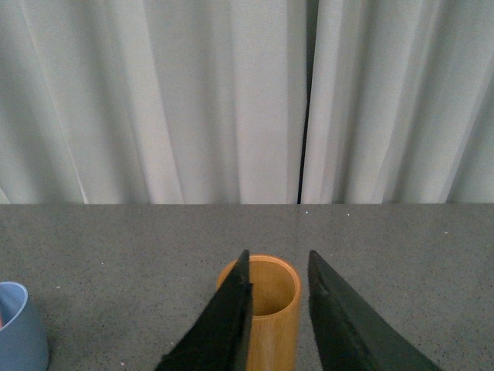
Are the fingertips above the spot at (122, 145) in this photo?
no
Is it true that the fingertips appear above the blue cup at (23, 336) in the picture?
yes
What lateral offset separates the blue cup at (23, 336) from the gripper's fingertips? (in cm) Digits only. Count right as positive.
-23.8
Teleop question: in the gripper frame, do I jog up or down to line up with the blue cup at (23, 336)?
down
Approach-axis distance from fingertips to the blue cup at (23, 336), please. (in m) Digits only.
0.118
